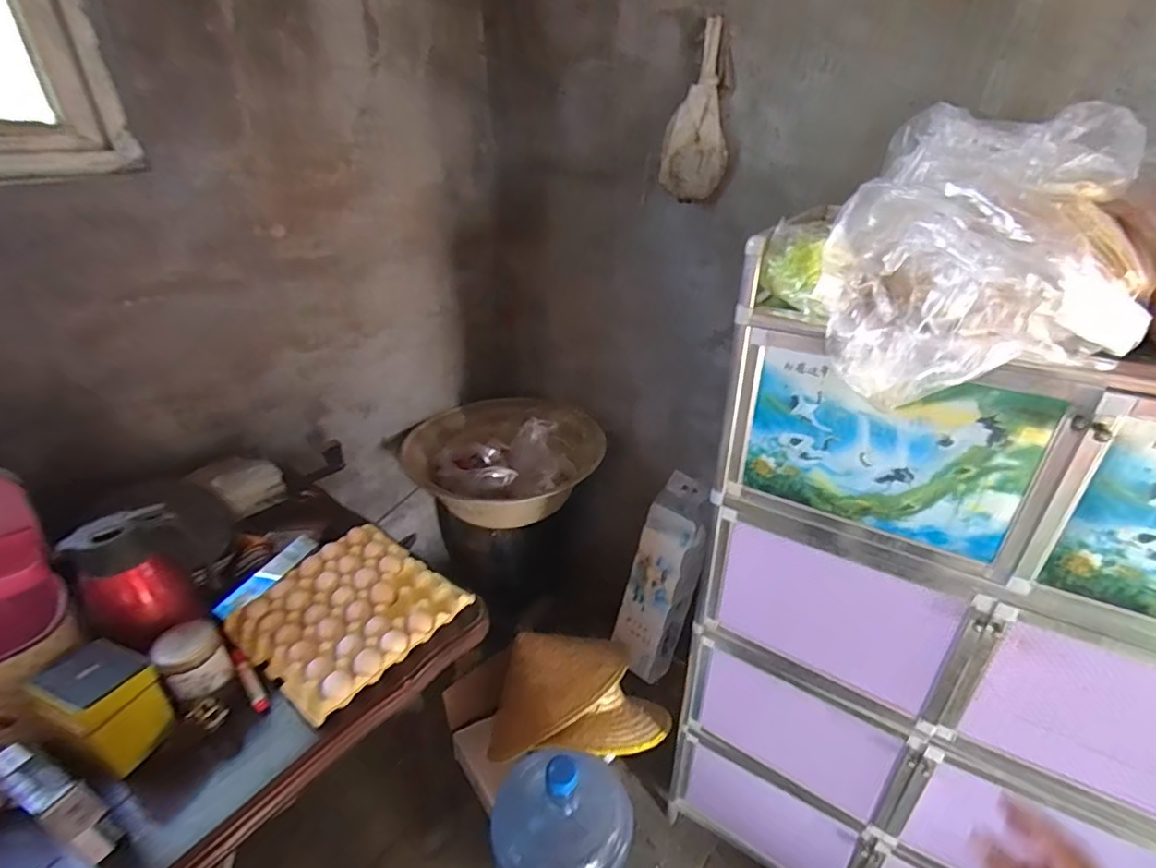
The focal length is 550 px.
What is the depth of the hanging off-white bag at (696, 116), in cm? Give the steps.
Edge pixels: (718, 14), (686, 202)
True size ≈ 40.9 cm
Size in pixels = √((718 − 686)² + (202 − 14)²) = 191 px
Distance from the camera = focal length × true size ÷ size in pixels = 550 × 40.9 ÷ 191 = 117.8 cm
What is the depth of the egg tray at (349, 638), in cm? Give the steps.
Edge pixels: (268, 679), (419, 560)
True size ≈ 32.6 cm
Size in pixels = √((419 − 268)² + (679 − 560)²) = 192 px
Distance from the camera = focal length × true size ÷ size in pixels = 550 × 32.6 ÷ 192 = 93.4 cm
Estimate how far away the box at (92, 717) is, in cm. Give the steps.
Edge pixels: (57, 659), (158, 745)
True size ≈ 18.2 cm
Size in pixels = √((158 − 57)² + (745 − 659)²) = 133 px
Distance from the camera = focal length × true size ÷ size in pixels = 550 × 18.2 ÷ 133 = 75.3 cm
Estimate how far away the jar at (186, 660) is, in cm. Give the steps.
Edge pixels: (175, 627), (209, 696)
True size ≈ 11.5 cm
Size in pixels = √((209 − 175)² + (696 − 627)²) = 77 px
Distance from the camera = focal length × true size ÷ size in pixels = 550 × 11.5 ÷ 77 = 82.1 cm
